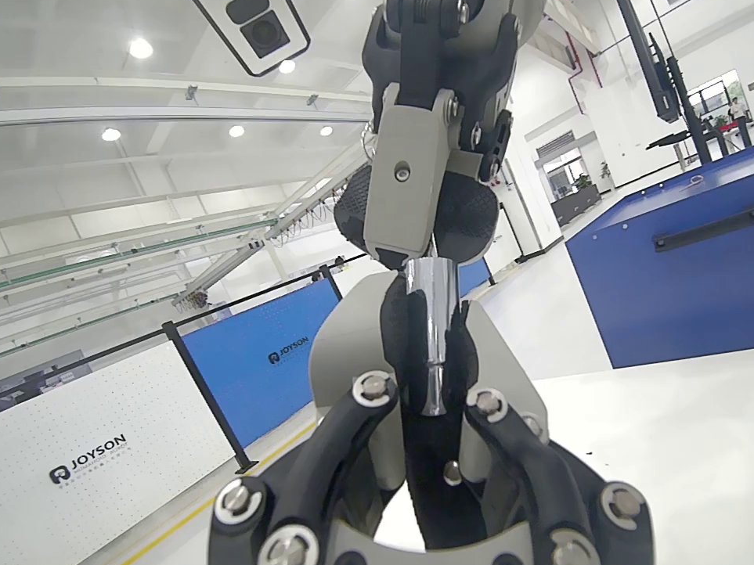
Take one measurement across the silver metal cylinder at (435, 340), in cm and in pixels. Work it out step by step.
True span ≈ 4.8 cm
Edge pixels: (430, 257), (441, 414)
Span in pixels = √((441 − 430)² + (414 − 257)²) = 157 px
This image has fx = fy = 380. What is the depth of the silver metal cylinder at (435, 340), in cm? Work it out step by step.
Depth = focal length × true span / span in pixels = 380 × 4.8 / 157 = 11.6 cm
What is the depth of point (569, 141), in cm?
734.6
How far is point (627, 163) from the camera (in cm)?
680.4
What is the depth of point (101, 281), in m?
4.89
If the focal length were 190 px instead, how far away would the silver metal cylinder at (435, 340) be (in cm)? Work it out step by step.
Depth = focal length × true span / span in pixels = 190 × 4.8 / 157 = 5.8 cm
